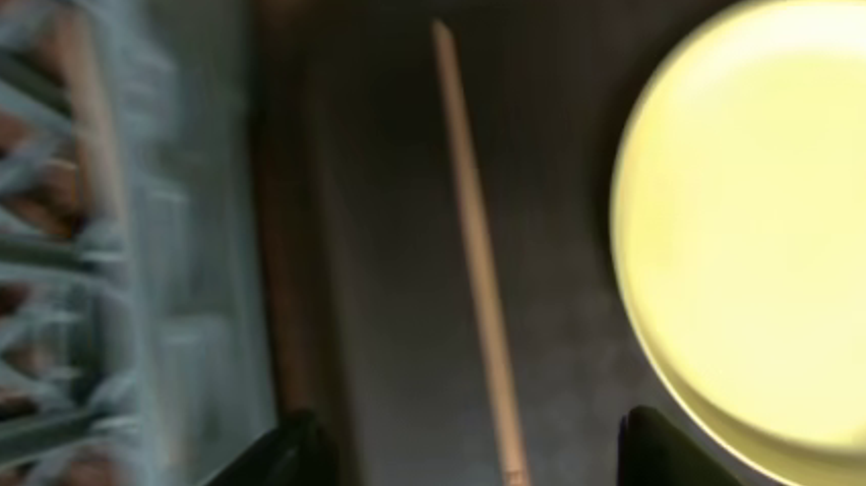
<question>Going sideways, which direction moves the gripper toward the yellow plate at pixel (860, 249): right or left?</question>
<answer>right</answer>
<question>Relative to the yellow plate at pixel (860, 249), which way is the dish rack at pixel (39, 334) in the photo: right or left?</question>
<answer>left</answer>
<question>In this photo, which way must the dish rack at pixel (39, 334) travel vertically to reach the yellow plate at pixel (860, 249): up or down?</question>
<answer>up</answer>
